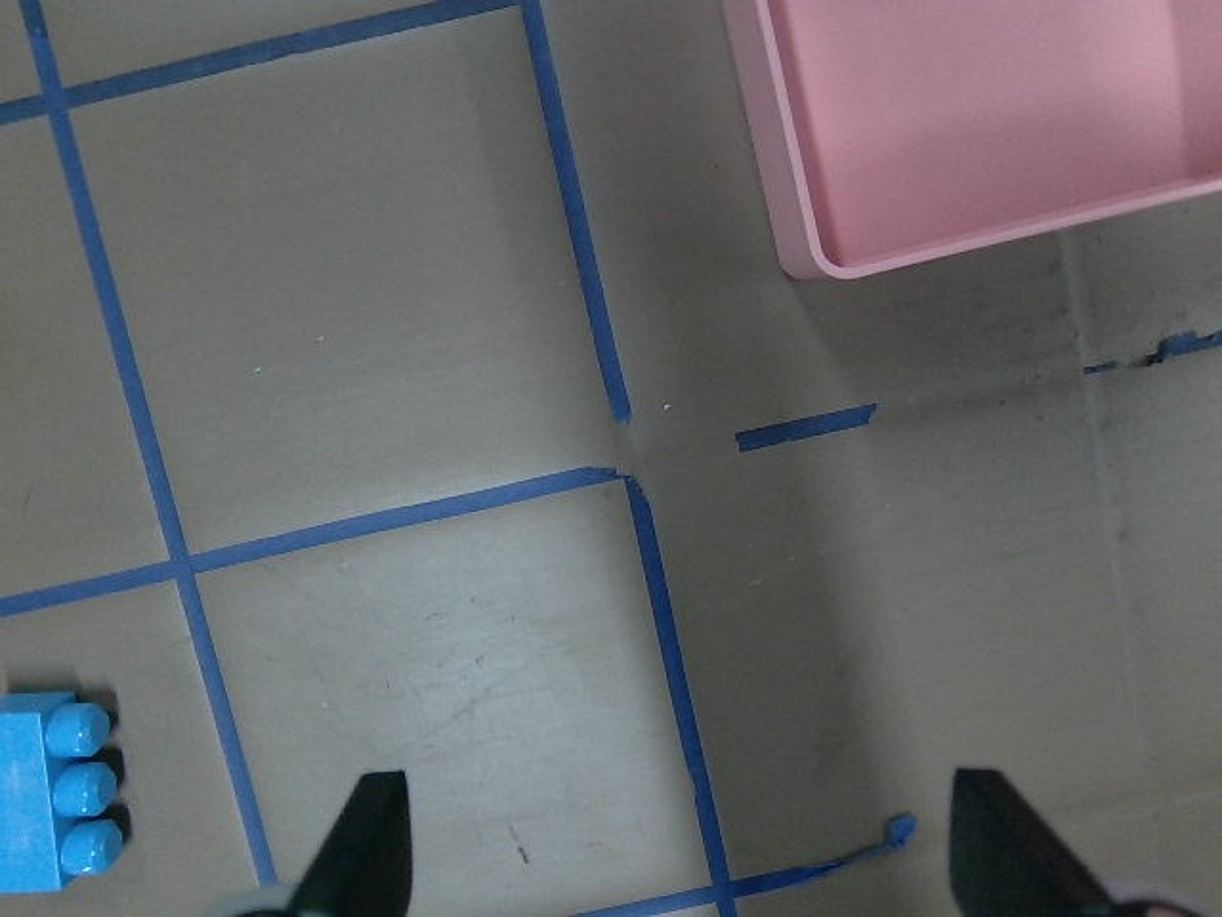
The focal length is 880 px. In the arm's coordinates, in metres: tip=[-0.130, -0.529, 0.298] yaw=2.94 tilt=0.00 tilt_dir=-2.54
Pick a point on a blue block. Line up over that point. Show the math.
Blue block: pixel (52, 791)
Where the gripper would land: (638, 511)
Offset right in the picture ≈ -0.304 m
Offset up in the picture ≈ -0.137 m
Picture right, in the arm's axes = (cos(yaw), sin(yaw)) = (cos(2.94), sin(2.94)) = (-0.980, 0.200)
Picture up, in the arm's axes = (-sin(yaw), cos(yaw)) = (-0.200, -0.980)
Move = offset right · picture right + offset up · picture up = -0.304 · (-0.980, 0.200) + (-0.137) · (-0.200, -0.980) = (0.325, 0.073) m
Goal = tip + move = (-0.130, -0.529) + (0.325, 0.073) = (0.195, -0.456) m
Length of the move = √(0.325² + 0.073²) = 0.333 m
Lined up before moving (within 0.02 m)? 0.333 ≥ 0.02, so no
